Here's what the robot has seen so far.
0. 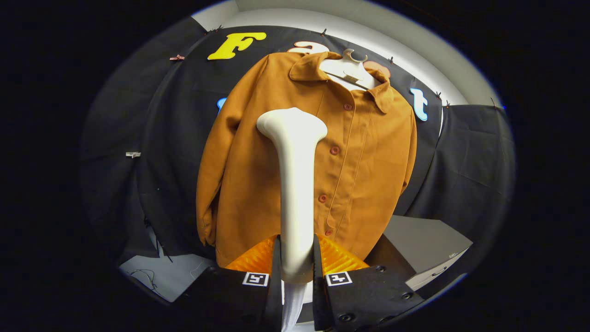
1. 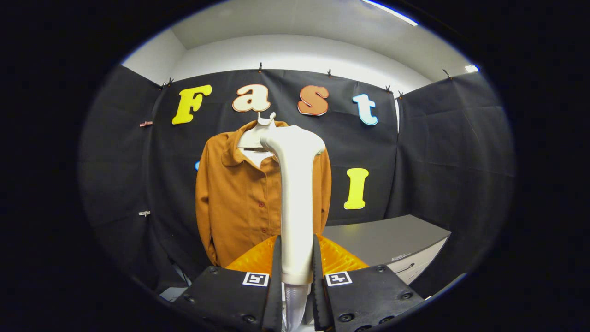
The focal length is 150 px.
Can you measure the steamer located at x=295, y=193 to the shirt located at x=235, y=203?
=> Approximately 357 millimetres.
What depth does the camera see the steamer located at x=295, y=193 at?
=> Approximately 129 millimetres.
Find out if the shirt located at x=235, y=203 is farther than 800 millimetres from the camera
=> No.
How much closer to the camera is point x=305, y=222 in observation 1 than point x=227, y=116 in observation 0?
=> 105 millimetres.
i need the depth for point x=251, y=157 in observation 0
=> Approximately 241 millimetres.
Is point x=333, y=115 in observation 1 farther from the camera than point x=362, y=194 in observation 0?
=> Yes.
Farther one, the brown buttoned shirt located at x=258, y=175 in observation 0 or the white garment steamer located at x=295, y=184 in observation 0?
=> The brown buttoned shirt.
